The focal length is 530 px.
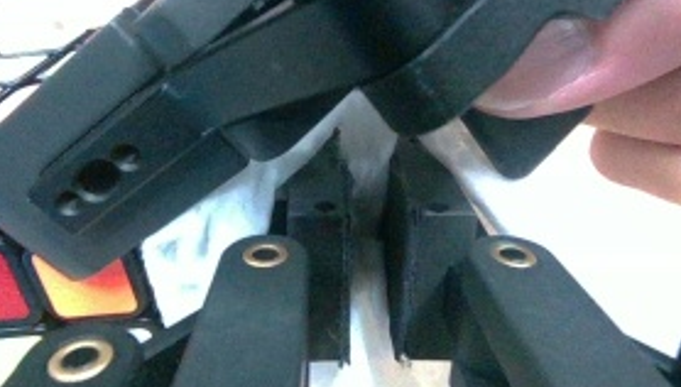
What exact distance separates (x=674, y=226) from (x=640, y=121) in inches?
6.03

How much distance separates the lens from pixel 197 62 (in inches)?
1.79

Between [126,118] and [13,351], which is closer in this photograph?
[126,118]

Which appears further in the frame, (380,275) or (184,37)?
(380,275)

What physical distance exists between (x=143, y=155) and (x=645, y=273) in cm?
19.4

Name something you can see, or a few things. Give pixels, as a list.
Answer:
- wipe [206, 216]

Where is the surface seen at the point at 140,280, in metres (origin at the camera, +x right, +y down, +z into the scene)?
(-0.028, 0.012, 0.073)

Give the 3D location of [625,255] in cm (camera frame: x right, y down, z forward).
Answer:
(10.3, 2.2, 20.0)

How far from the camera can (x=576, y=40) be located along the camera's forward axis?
1.98 inches

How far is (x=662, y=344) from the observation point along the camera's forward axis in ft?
0.580

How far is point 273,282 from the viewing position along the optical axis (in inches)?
3.02

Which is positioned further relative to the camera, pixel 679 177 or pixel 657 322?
pixel 657 322

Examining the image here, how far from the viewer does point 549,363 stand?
0.213ft

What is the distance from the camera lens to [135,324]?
79 millimetres

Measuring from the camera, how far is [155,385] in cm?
7.2

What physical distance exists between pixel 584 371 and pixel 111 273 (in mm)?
60

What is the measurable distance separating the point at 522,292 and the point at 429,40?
4.8 centimetres

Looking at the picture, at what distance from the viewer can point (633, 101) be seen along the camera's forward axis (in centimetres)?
7.8
